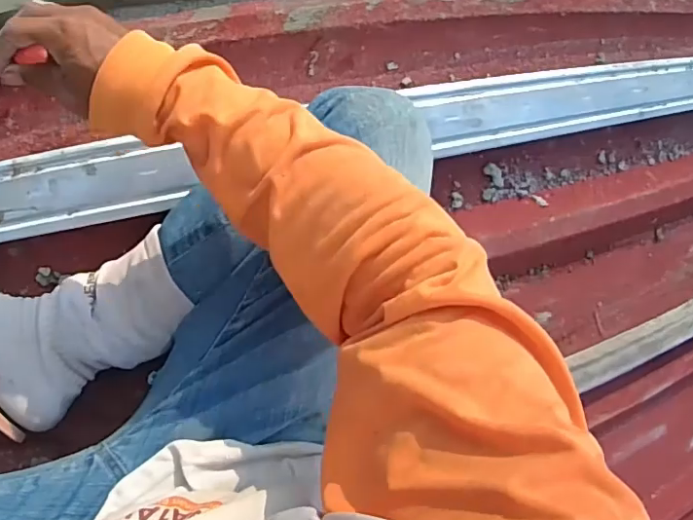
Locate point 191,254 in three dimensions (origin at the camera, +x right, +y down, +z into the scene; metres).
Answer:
(-0.119, -0.004, 0.453)

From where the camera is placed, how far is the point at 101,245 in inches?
21.26

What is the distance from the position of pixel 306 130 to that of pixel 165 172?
0.721 ft

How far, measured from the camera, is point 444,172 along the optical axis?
659 mm

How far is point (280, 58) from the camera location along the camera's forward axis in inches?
22.38

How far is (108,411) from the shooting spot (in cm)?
55.1

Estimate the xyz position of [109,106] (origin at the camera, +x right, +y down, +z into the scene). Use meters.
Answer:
(-0.140, -0.093, 0.332)

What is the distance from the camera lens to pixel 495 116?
0.62 m

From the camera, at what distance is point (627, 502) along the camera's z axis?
0.669 ft

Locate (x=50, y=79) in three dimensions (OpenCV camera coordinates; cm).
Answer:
(-18.5, -11.7, 33.6)

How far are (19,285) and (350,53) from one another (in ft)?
1.35

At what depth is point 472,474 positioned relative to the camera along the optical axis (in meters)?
0.24

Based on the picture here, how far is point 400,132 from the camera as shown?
1.508 ft

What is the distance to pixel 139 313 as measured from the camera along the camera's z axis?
46.6 centimetres

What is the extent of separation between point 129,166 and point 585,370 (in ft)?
1.92

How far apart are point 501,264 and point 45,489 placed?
531mm
